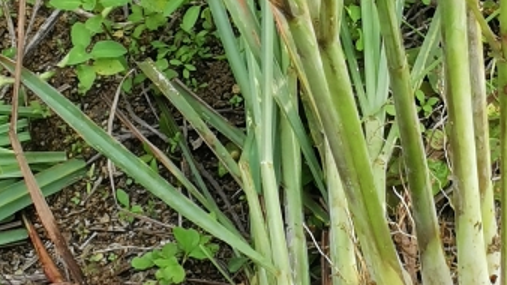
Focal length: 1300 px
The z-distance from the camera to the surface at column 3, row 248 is 1093 millimeters.
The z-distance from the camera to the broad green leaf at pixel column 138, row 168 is 938 millimeters.
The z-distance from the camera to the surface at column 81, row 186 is 1104 millimeters.
